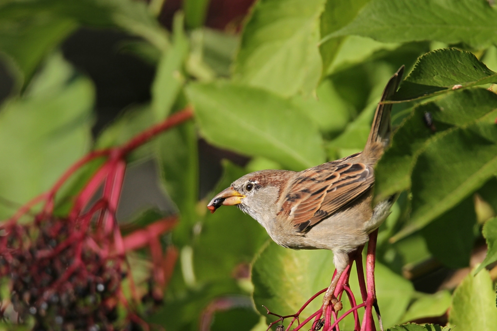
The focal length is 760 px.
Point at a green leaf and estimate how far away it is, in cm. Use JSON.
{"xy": [256, 124], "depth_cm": 46.2}
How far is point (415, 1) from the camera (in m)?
0.341
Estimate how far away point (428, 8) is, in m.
0.343
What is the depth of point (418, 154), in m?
0.299
